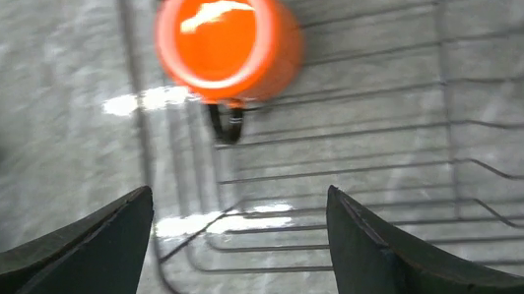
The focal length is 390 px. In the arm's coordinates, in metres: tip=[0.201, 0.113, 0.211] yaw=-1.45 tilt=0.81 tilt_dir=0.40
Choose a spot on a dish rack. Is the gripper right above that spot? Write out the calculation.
Dish rack: pixel (419, 107)
Going straight down, the gripper lands at: (311, 149)
Offset right in the image ≈ 0.088 m
Offset up in the image ≈ 0.036 m
Image right, in the arm's axes = (cos(yaw), sin(yaw)) = (cos(-1.45), sin(-1.45)) = (0.121, -0.993)
Image up, in the arm's axes = (-sin(yaw), cos(yaw)) = (0.993, 0.121)
Move = offset right × image right + offset up × image up = 0.088 × (0.121, -0.993) + 0.036 × (0.993, 0.121) = (0.046, -0.083) m
Goal = tip + move = (0.201, 0.113) + (0.046, -0.083) = (0.247, 0.030) m
Distance to move = √(0.046² + (-0.083)²) = 0.095 m
Lined up (within 0.02 m)? 0.095 ≥ 0.02, so no
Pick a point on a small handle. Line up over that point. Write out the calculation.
Small handle: pixel (229, 135)
Going straight down, the gripper lands at: (311, 149)
Offset right in the image ≈ -0.058 m
Offset up in the image ≈ 0.014 m
Image right, in the arm's axes = (cos(yaw), sin(yaw)) = (cos(-1.45), sin(-1.45)) = (0.121, -0.993)
Image up, in the arm's axes = (-sin(yaw), cos(yaw)) = (0.993, 0.121)
Move = offset right × image right + offset up × image up = -0.058 × (0.121, -0.993) + 0.014 × (0.993, 0.121) = (0.007, 0.059) m
Goal = tip + move = (0.201, 0.113) + (0.007, 0.059) = (0.208, 0.172) m
Distance to move = √(0.007² + 0.059²) = 0.059 m
Lined up to begin with (within 0.02 m)? 0.059 ≥ 0.02, so no
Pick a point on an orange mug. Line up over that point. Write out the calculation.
Orange mug: pixel (229, 41)
Going straight down, the gripper lands at: (311, 149)
Offset right in the image ≈ -0.037 m
Offset up in the image ≈ 0.076 m
Image right, in the arm's axes = (cos(yaw), sin(yaw)) = (cos(-1.45), sin(-1.45)) = (0.121, -0.993)
Image up, in the arm's axes = (-sin(yaw), cos(yaw)) = (0.993, 0.121)
Move = offset right × image right + offset up × image up = -0.037 × (0.121, -0.993) + 0.076 × (0.993, 0.121) = (0.071, 0.046) m
Goal = tip + move = (0.201, 0.113) + (0.071, 0.046) = (0.272, 0.159) m
Distance to move = √(0.071² + 0.046²) = 0.085 m
Lined up to begin with (within 0.02 m)? 0.085 ≥ 0.02, so no
